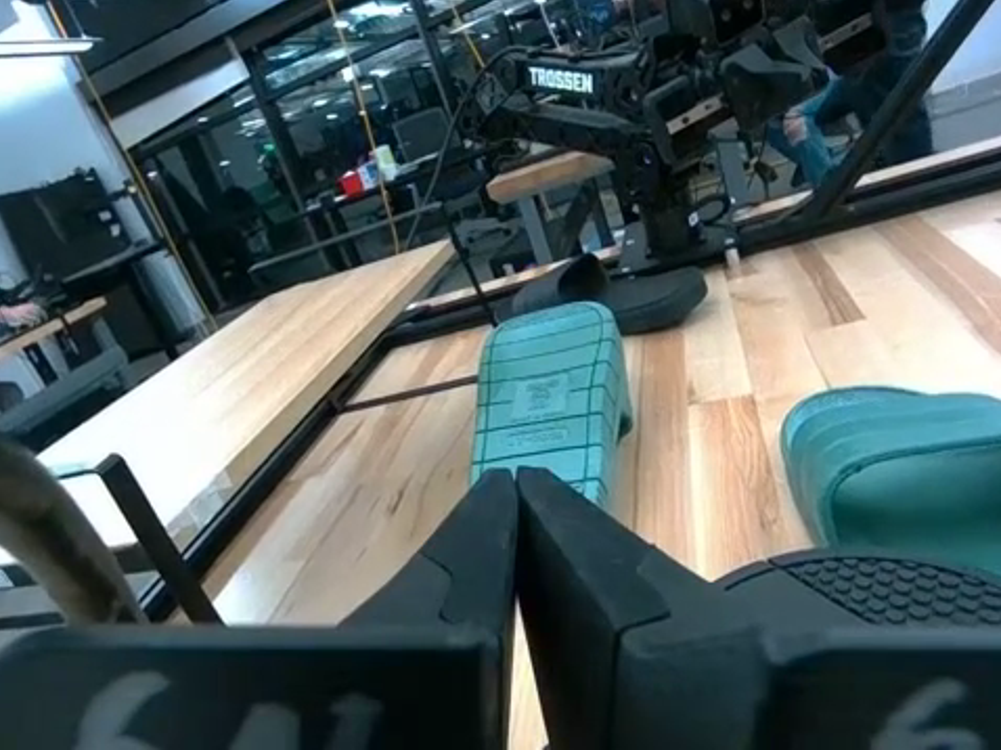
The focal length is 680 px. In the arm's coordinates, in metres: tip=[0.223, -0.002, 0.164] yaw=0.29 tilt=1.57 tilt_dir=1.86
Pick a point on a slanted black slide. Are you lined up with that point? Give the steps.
Slanted black slide: at (895, 593)
Going straight down, the gripper lands: below the picture
Gap right in the picture: about 0.090 m
Gap up in the picture: about 0.070 m
Picture right, in the arm's axes = (cos(yaw), sin(yaw)) = (cos(0.29), sin(0.29)) = (0.958, 0.286)
Picture up, in the arm's axes = (-sin(yaw), cos(yaw)) = (-0.286, 0.958)
Move = gap right * picture right + gap up * picture up = 0.090 * (0.958, 0.286) + 0.070 * (-0.286, 0.958) = (0.066, 0.093) m
Goal = tip + move = (0.223, -0.002) + (0.066, 0.093) = (0.289, 0.091) m
Distance to move = sqrt(0.066^2 + 0.093^2) = 0.114 m
Lined up (within 0.02 m)? 0.114 >= 0.02, so no
